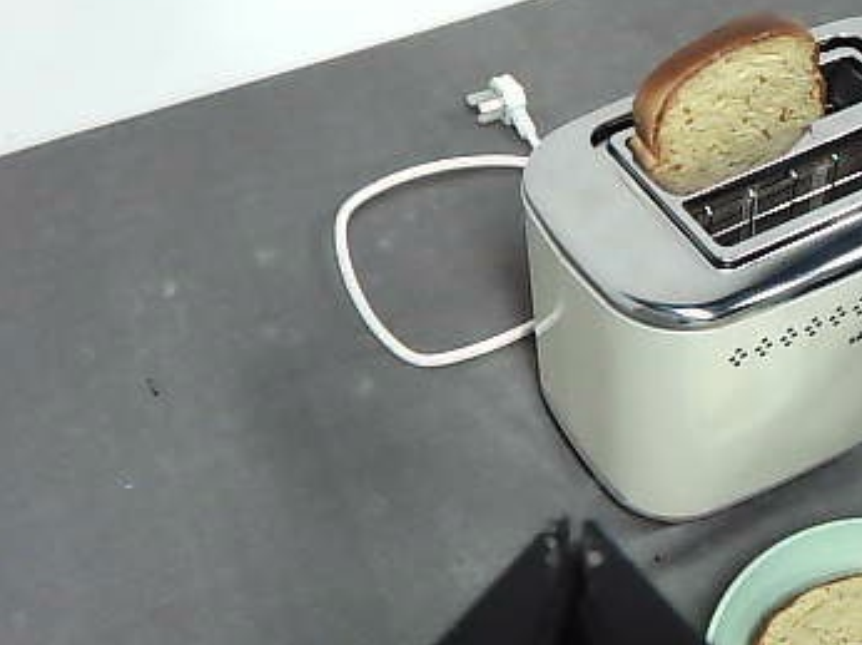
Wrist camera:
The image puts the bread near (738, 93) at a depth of 54 cm.
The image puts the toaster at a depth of 49 cm.
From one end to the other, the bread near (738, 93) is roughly 10 cm.
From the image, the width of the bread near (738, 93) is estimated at 7 cm.
